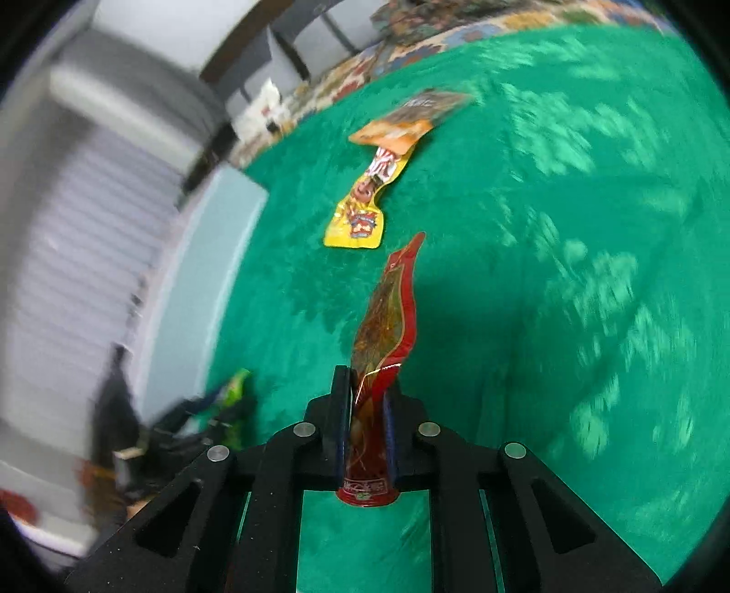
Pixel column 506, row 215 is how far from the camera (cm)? 16.7
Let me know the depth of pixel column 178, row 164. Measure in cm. 156.3
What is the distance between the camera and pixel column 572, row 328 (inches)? 4.7
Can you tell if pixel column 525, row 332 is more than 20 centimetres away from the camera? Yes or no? No.
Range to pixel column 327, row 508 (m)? 0.164
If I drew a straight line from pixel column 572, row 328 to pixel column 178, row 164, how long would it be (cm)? 228.7
